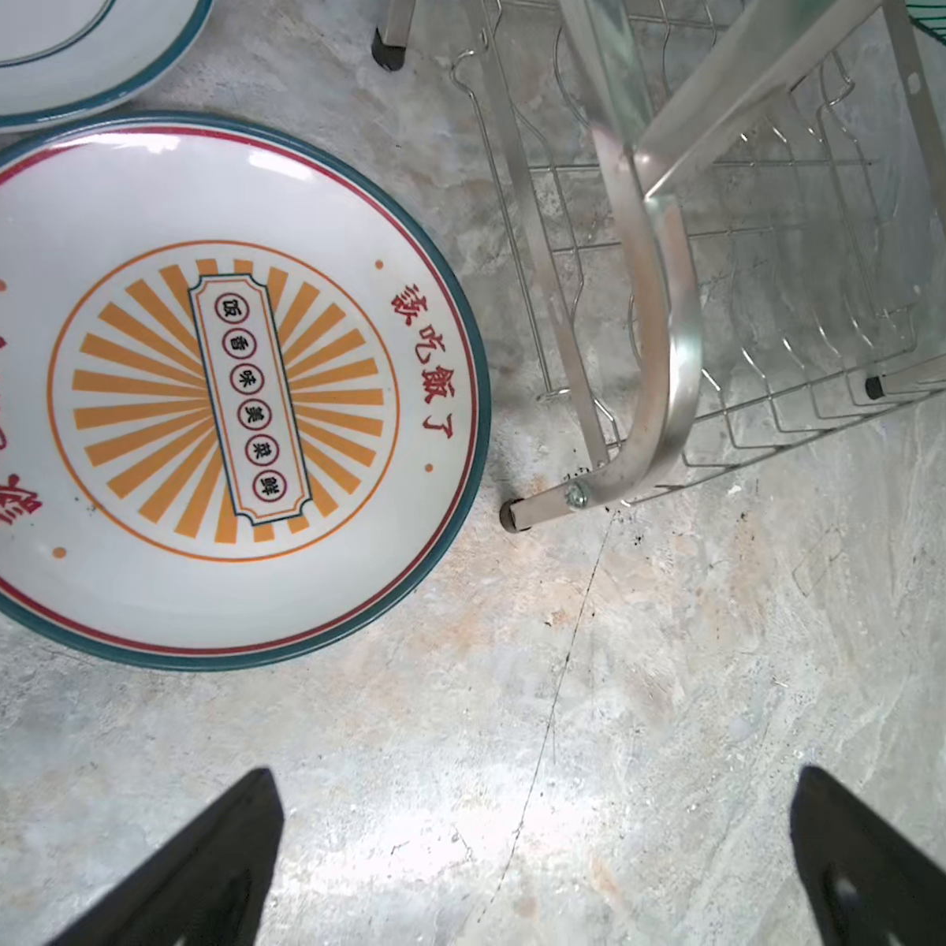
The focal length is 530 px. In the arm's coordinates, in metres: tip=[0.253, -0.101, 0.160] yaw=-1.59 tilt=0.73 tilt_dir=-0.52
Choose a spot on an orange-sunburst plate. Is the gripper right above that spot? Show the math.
Orange-sunburst plate: at (177, 392)
Going straight down, the gripper lands at: (390, 666)
Error right in the picture ~ -0.088 m
Error up in the picture ~ 0.103 m
Picture right, in the arm's axes = (cos(yaw), sin(yaw)) = (cos(-1.59), sin(-1.59)) = (-0.019, -1.000)
Picture up, in the arm's axes = (-sin(yaw), cos(yaw)) = (1.000, -0.019)
Move = error right * picture right + error up * picture up = -0.088 * (-0.019, -1.000) + 0.103 * (1.000, -0.019) = (0.105, 0.086) m
Target = tip + move = (0.253, -0.101) + (0.105, 0.086) = (0.358, -0.015) m
Distance to move = sqrt(0.105**2 + 0.086**2) = 0.136 m
Lined up (within 0.02 m)? 0.136 >= 0.02, so no
